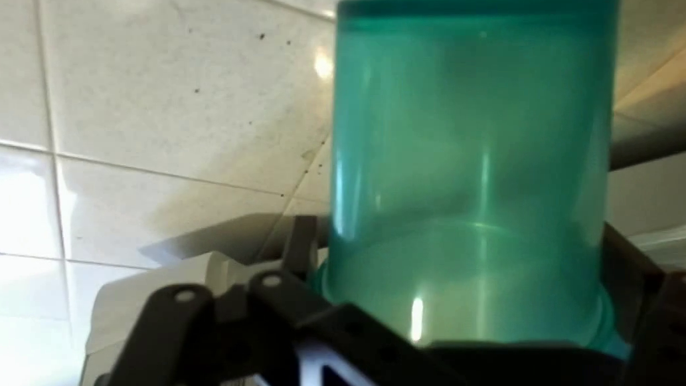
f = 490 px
Checking: how far is the translucent teal cup at (471, 159) from my camera right now? About 13.3cm from the camera.
Between the spot at (92, 150) and the spot at (613, 241), which is further from where the shot was taken? Looks like the spot at (92, 150).
Which of the two, the spot at (127, 82) or the spot at (582, 314), is further from the camera? The spot at (127, 82) is further.
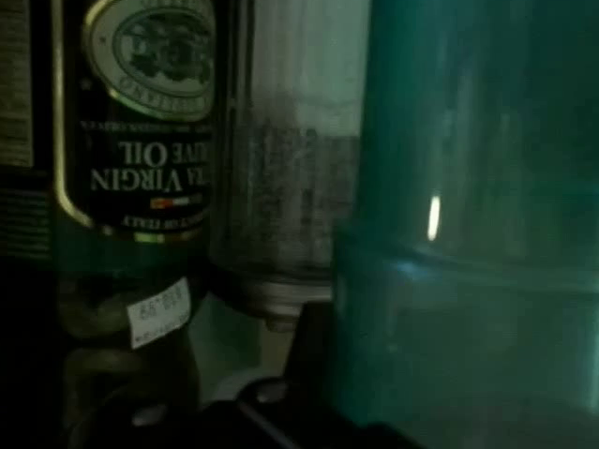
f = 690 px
Checking: how far is the spot at (291, 236) from my camera right now? About 22.2cm from the camera.
Which of the two, the spot at (79, 85) or the spot at (321, 99), is further from the camera? The spot at (321, 99) is further.
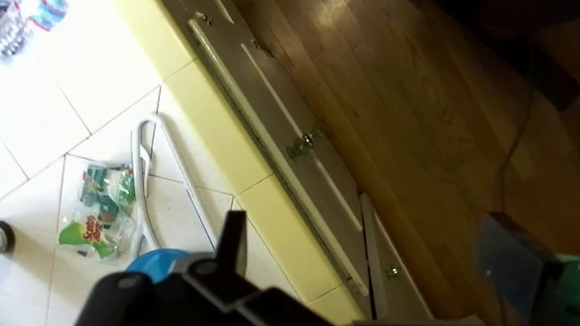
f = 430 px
Checking: how far is the spot at (149, 189) from my camera right now? About 51.3cm from the camera.
Which of the two, the spot at (126, 230) or the spot at (317, 180), is further from the camera? The spot at (317, 180) is further.
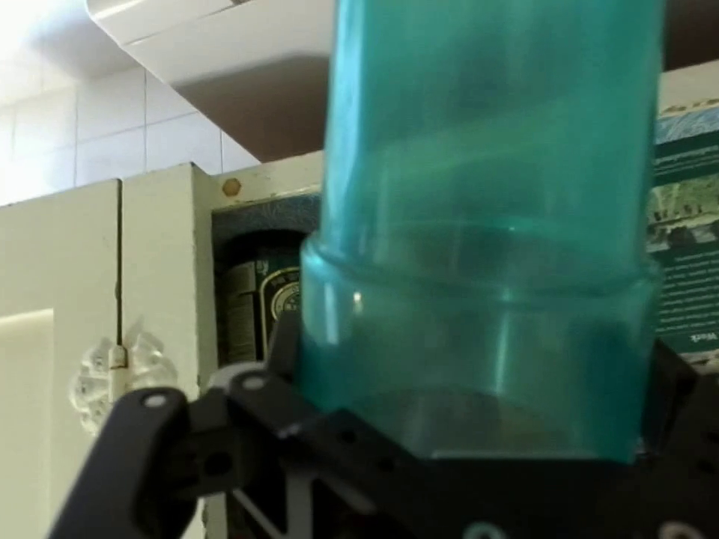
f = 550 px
Checking: how far is the spot at (242, 493) from my camera right now? About 11.4cm from the camera.
Which of the two, the spot at (309, 99) or the spot at (702, 92), is further from the camera? The spot at (309, 99) is further.
